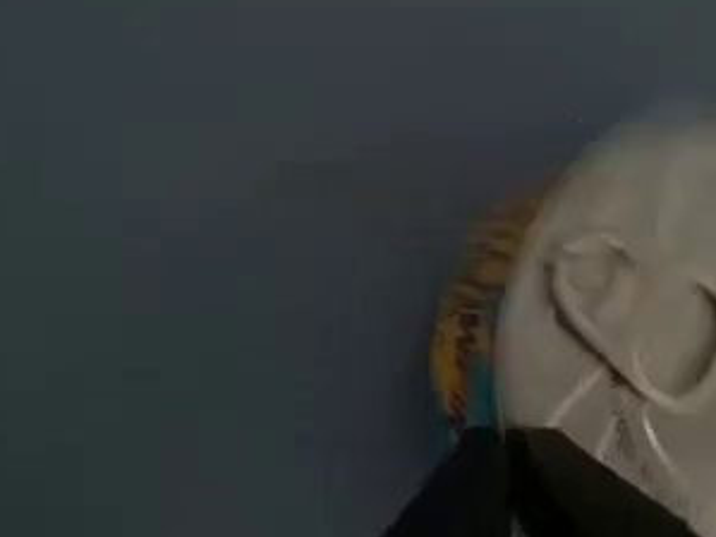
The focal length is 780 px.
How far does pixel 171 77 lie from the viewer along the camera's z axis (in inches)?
4.92

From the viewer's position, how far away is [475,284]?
117 millimetres

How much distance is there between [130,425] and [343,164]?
5.3 cm

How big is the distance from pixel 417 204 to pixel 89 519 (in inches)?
2.79

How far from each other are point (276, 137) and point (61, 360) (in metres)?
0.05

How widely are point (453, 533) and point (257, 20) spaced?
90 mm

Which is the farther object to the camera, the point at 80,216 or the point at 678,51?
the point at 678,51

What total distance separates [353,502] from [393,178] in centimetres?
5.4

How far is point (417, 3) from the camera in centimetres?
13.5

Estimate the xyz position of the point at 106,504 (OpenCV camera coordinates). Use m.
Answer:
(-0.037, 0.035, 0.117)

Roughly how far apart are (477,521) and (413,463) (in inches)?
2.24

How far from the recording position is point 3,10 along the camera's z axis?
0.12m

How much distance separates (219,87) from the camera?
126 millimetres

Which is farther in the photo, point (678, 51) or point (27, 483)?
point (678, 51)

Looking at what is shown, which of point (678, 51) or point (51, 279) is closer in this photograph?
point (51, 279)

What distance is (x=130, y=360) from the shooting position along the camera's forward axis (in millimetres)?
120

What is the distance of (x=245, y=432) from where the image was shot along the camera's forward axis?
12.2 centimetres

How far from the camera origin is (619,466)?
10.6 cm

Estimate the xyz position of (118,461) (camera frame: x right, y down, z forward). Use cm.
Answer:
(-3.5, 2.9, 11.8)

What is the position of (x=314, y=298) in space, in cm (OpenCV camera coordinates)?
(-0.7, 0.5, 12.7)

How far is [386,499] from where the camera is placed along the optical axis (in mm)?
127
